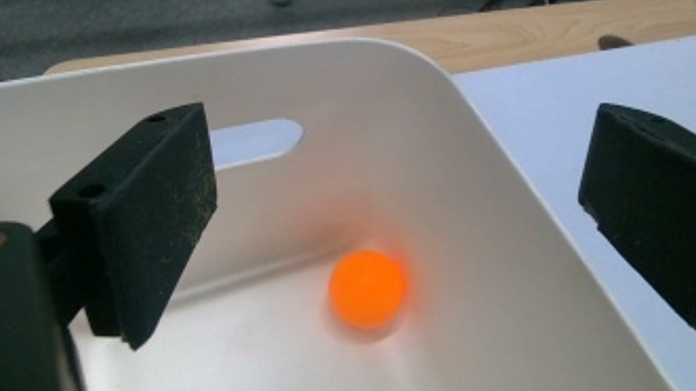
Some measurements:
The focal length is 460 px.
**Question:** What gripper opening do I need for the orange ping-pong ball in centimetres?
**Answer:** Approx. 4.0 cm

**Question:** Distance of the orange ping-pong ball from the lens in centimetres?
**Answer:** Approx. 24.1 cm

